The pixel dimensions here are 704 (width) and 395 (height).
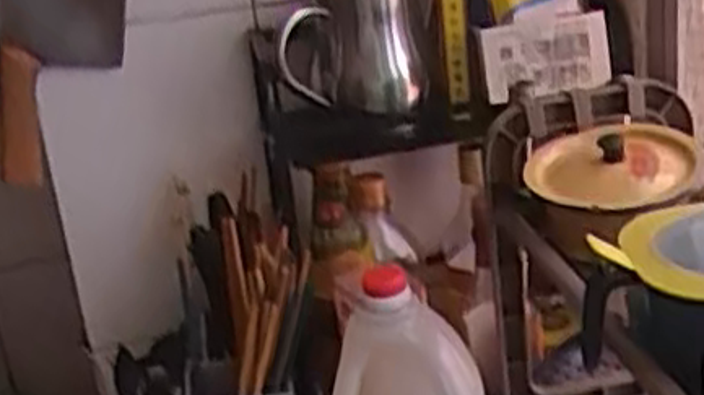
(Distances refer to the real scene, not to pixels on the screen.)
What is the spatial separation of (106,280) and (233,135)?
0.216 meters

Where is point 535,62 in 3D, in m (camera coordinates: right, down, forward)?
(0.139, -0.102, 0.864)

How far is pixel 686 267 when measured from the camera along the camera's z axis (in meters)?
0.570

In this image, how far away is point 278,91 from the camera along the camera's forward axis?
0.939m

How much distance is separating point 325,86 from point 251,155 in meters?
0.100

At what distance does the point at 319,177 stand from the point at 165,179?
16.9cm

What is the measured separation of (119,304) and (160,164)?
14.6 centimetres

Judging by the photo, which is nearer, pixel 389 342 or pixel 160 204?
pixel 389 342

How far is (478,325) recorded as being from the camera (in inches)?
39.68

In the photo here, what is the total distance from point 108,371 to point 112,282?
0.099m

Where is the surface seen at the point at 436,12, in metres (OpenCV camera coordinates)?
(0.067, -0.148, 0.912)

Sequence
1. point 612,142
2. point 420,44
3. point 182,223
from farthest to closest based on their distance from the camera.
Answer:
point 182,223, point 420,44, point 612,142

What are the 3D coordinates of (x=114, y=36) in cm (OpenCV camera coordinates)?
(-20.1, -13.6, 97.0)

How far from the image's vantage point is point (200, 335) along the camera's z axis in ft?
3.093

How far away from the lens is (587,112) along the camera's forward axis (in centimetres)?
80.2

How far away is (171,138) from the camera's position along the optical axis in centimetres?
104.3

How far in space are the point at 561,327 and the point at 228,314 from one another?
0.316 meters

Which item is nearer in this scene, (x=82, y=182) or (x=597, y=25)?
(x=597, y=25)

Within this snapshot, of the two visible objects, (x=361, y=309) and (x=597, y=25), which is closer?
(x=361, y=309)

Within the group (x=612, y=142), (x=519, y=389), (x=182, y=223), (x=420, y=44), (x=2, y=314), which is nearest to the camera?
(x=612, y=142)

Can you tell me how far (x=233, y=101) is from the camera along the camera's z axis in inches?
39.19

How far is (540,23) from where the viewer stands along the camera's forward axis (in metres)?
0.853

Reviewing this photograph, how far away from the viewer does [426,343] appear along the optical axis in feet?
2.567
